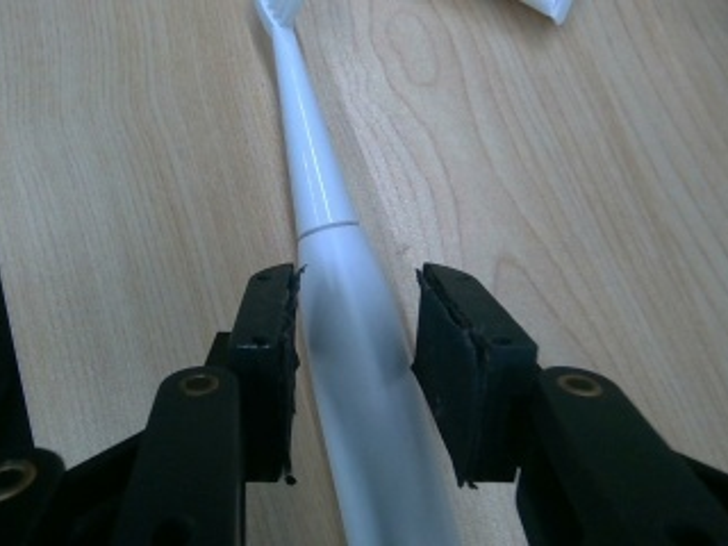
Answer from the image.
Operator: Quick one: depth of the electric toothbrush located at (321,205)?
Robot: Approx. 4.2 inches.
Operator: I want to know how far the spot at pixel (396,503) is from the camera.
Robot: Approx. 3.6 inches.
Operator: Is the spot at pixel (497,346) more remote from the camera than the spot at pixel (121,310)? Return a boolean.
Robot: False
Operator: How far is the spot at pixel (462,406) from me, looking through this camera?
Robot: Approx. 3.1 inches.
Operator: Say whether the spot at pixel (212,408) is located less than 1.1 inches from the camera that shot this. Return a boolean.
Robot: False
